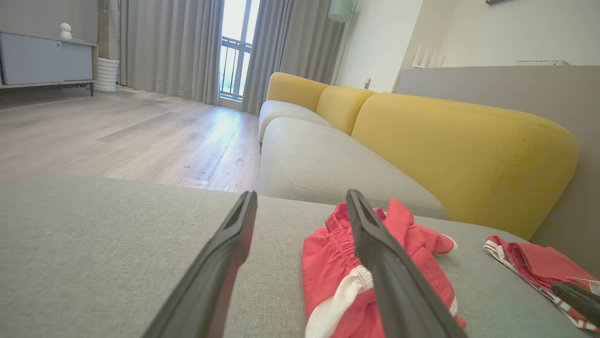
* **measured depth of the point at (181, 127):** 77 inches
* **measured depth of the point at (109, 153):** 48 inches
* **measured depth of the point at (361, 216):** 3 inches
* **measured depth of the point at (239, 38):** 129 inches
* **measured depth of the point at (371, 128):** 56 inches
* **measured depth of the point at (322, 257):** 9 inches
